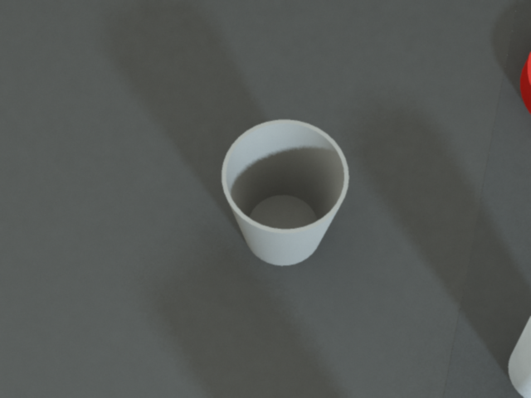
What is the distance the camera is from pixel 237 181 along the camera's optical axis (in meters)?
0.657

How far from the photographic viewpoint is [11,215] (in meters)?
0.713

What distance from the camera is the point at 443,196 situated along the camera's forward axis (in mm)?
720

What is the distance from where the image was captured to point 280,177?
0.695 m

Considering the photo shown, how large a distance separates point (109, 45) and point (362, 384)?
1.188 feet

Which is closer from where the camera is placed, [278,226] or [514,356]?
[514,356]

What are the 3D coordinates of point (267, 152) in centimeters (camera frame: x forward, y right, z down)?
(66.5, 0.2, -3.4)

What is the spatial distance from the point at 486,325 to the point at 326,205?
5.92 inches

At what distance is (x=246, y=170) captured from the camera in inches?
26.14

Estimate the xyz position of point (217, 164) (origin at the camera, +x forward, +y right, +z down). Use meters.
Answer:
(0.732, -0.039, -0.028)

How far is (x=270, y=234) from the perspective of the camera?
610 millimetres

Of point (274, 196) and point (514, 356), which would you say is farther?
point (274, 196)

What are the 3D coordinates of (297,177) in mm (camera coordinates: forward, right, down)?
(693, 25, -16)

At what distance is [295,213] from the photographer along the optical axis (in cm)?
70.9

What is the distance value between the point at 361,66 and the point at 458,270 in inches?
7.81

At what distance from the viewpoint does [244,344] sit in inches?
26.33

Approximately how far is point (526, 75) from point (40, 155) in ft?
1.335

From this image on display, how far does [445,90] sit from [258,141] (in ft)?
0.660

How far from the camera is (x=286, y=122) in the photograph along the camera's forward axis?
2.097ft

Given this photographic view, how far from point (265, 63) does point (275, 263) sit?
18.7cm
